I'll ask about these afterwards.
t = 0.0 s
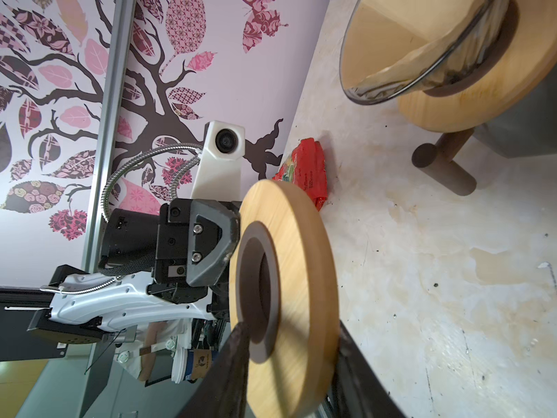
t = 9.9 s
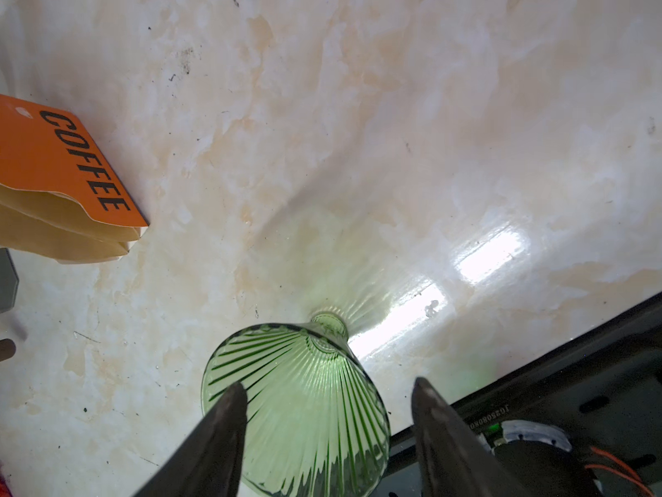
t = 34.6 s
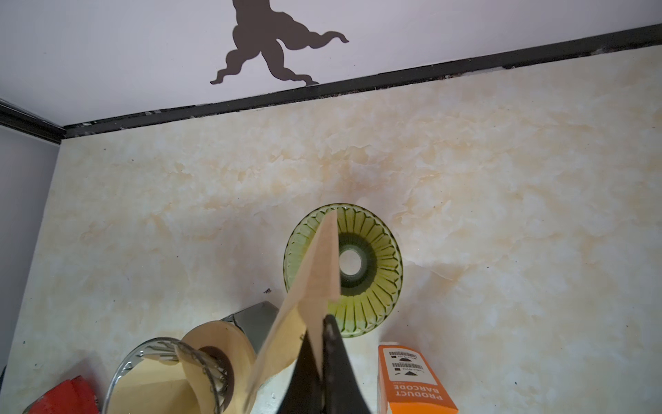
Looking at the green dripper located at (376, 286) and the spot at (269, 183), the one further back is the spot at (269, 183).
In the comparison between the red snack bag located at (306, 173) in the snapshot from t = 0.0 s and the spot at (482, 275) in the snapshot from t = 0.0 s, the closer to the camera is the spot at (482, 275) in the snapshot from t = 0.0 s.
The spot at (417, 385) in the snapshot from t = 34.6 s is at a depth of 20 centimetres.
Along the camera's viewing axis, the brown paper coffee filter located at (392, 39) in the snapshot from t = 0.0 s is 16 centimetres out.
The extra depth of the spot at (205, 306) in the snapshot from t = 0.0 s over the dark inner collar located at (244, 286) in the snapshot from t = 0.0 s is 30 centimetres.
